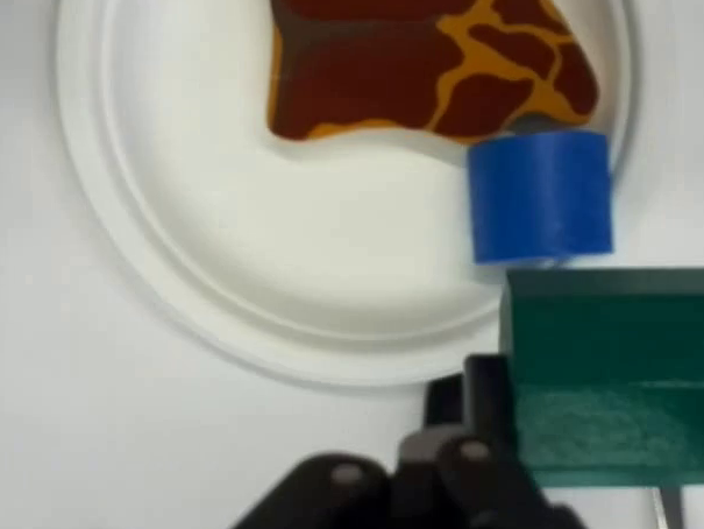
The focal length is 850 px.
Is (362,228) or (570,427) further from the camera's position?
(362,228)

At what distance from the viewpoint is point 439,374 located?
8.77 inches

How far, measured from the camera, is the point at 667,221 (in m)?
0.227

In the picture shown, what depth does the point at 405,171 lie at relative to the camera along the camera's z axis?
0.226 m

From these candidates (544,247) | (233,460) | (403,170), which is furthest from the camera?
(233,460)

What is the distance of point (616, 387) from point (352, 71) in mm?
110

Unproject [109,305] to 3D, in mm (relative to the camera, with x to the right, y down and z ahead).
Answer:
(-65, 12, 242)

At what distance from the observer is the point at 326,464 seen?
0.389ft

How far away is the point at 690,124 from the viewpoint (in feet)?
0.727

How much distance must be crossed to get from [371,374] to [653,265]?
0.083 m

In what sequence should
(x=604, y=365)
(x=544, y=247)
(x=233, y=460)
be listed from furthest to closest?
1. (x=233, y=460)
2. (x=544, y=247)
3. (x=604, y=365)

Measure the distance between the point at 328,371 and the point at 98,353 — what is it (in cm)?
6.7

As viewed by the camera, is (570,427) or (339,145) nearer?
(570,427)

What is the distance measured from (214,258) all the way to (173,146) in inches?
1.20

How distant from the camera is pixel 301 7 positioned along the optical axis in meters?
0.213

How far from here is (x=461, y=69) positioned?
0.694 feet

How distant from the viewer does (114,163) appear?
227 millimetres

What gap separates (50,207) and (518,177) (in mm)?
124

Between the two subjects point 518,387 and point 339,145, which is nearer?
point 518,387

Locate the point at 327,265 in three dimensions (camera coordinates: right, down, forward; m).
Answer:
(-0.006, 0.000, 0.232)

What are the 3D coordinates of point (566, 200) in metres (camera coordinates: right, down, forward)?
(0.051, -0.015, 0.200)

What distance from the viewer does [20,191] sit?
0.781ft
